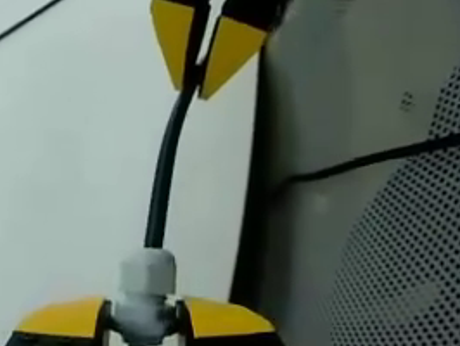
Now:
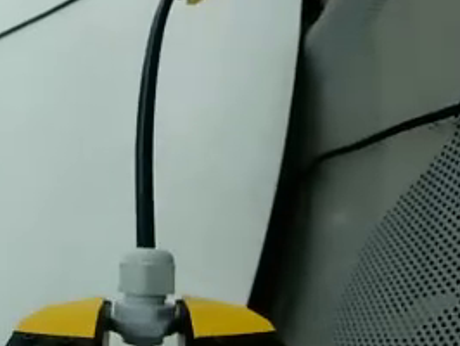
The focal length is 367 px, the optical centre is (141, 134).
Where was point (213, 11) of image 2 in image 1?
hidden
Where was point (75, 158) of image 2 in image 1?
[44, 184]
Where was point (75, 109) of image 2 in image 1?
[40, 133]
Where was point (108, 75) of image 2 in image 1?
[70, 94]
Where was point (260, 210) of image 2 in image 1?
[236, 223]
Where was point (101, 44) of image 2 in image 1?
[61, 61]
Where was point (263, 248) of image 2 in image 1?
[242, 261]
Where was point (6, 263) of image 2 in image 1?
out of view
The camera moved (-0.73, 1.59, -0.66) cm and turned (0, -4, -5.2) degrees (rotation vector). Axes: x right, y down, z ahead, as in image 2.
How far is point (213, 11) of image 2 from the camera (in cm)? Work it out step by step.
Match in image 1: hidden, so can't triangulate
Depth ≈ 39.2 cm
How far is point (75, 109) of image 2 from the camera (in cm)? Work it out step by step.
Match in image 1: (40, 133)
Lens distortion: small
Corrected for the turn = (40, 133) rotated by (0, 4, 5.2) degrees = (68, 125)
Parallax in y = 125 - 109 = 16 px
Pixels from centre = 125 - 134 = -9 px
Depth = (focal length × move down - pixels from centre × move ahead) / parallax = (367 × 1.59 - (-9) × (-0.66)) / 16 = (583.53 - 5.94) / 16 = 577.59 / 16 = 36.1 cm
